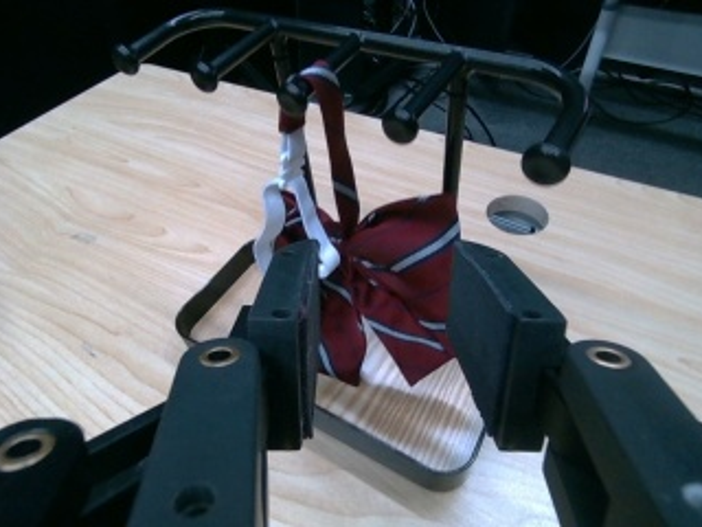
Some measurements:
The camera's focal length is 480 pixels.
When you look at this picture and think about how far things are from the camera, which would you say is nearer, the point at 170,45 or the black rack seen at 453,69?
black rack seen at 453,69
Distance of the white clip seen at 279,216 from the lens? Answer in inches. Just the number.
9.0
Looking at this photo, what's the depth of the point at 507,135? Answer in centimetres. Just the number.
160.3
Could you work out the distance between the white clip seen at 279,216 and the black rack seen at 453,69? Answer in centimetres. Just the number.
10.3
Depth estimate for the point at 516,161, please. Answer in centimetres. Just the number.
44.3
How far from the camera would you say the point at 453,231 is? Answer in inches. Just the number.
8.2
